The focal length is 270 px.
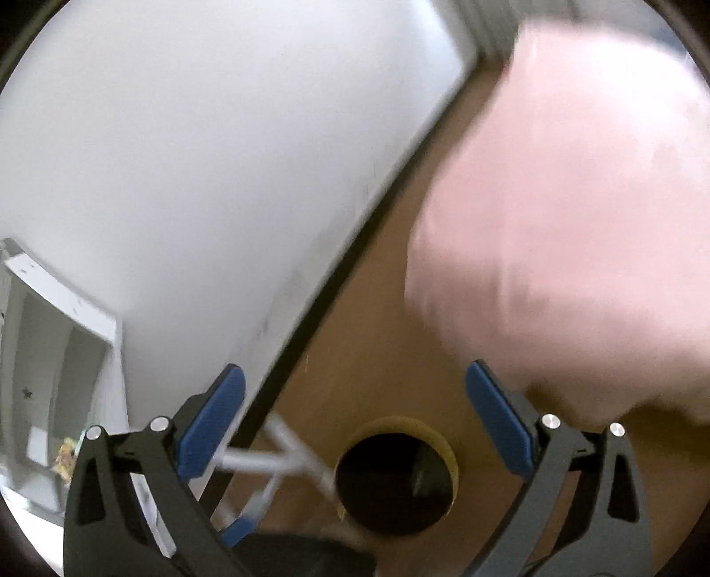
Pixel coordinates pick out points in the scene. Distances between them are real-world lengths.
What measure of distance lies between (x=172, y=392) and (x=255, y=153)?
0.79 metres

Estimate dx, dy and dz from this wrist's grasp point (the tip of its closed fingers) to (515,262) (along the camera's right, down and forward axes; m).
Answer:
(0.196, -0.076, 0.166)

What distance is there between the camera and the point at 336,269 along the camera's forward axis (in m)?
1.04

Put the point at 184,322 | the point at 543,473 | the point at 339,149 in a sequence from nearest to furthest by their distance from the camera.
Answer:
the point at 543,473 < the point at 184,322 < the point at 339,149

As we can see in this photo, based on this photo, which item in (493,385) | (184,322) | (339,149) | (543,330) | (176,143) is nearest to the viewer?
(493,385)

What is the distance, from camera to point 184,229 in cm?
61.7

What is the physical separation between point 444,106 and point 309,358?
1.56 meters

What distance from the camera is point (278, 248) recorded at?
85.1cm

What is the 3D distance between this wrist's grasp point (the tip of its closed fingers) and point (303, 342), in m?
0.92

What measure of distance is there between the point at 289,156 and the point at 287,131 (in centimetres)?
9.0

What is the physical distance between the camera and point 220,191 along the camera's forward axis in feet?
2.17

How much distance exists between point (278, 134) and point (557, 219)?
789 mm

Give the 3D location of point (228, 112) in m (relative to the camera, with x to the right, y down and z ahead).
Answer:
(-0.369, -0.522, 0.591)

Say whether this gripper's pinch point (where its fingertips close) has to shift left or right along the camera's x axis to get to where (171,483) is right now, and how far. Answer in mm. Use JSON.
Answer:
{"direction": "left", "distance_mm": 46}

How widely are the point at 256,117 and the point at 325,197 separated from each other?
14.93 inches

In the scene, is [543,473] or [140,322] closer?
[543,473]

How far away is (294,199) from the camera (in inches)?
33.20

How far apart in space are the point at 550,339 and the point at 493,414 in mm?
244

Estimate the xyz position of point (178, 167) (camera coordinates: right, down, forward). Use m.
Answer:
(-0.471, -0.336, 0.550)

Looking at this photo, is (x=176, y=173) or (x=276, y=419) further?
(x=276, y=419)

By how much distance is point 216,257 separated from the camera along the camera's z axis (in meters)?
0.71

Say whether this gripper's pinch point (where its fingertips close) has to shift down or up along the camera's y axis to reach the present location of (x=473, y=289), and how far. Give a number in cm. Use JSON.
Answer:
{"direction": "up", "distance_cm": 4.3}

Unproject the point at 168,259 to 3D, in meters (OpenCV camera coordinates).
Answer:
(-0.508, -0.095, 0.605)

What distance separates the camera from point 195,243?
651mm

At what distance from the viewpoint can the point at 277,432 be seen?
0.88m

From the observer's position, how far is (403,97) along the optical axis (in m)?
1.05

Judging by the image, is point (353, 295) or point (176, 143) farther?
point (353, 295)
